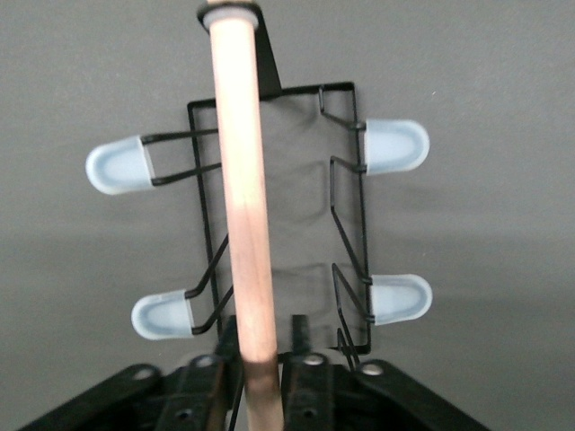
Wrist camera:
- less depth (the spot at [361, 314] vs the spot at [57, 413]): the spot at [57, 413]
- the spot at [497, 69] depth value: 11 in
- depth at the spot at [66, 281]: 12 in
